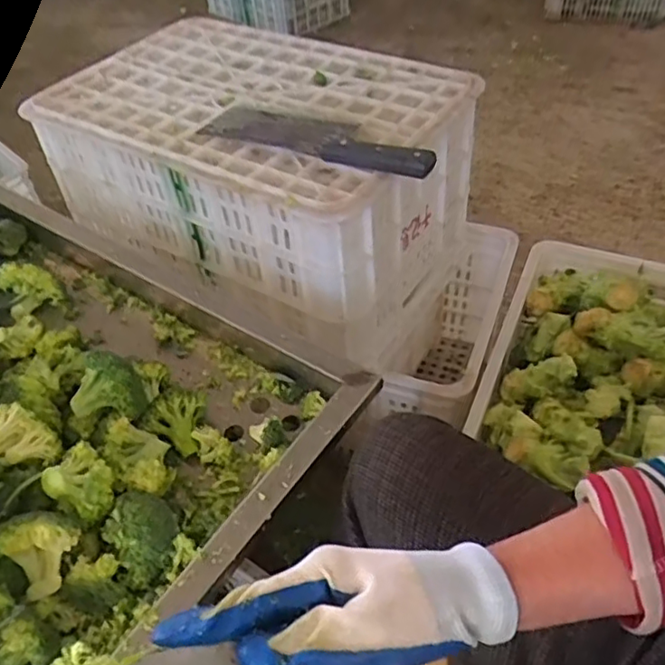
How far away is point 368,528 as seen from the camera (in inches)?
18.79

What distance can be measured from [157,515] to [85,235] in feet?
1.372

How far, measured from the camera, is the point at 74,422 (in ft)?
1.901

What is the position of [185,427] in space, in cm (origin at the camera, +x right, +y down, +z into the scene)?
(-14.3, 9.2, 58.7)

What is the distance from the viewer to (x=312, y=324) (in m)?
0.731

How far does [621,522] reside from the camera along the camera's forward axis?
32.5cm

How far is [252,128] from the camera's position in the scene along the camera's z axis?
28.51 inches

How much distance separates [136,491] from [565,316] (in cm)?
62.0

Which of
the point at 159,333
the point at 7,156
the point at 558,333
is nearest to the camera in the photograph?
the point at 159,333

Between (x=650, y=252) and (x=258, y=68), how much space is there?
100.3 centimetres

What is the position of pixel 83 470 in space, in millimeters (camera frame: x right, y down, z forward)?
(-210, 117, 510)

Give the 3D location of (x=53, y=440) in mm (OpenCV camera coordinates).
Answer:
(-247, 96, 537)

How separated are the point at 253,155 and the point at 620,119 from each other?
1.560 meters

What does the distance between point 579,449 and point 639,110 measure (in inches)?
62.21

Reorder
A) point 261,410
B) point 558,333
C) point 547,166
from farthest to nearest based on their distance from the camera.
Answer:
1. point 547,166
2. point 558,333
3. point 261,410

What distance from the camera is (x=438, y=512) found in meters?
0.442

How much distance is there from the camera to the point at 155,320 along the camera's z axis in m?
0.717

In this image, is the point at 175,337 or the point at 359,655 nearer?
the point at 359,655

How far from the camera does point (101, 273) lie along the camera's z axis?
78.6 cm

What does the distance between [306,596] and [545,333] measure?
65.2 centimetres

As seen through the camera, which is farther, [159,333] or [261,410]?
[159,333]

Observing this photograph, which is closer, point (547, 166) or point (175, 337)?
point (175, 337)

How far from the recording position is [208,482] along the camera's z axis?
0.565 metres
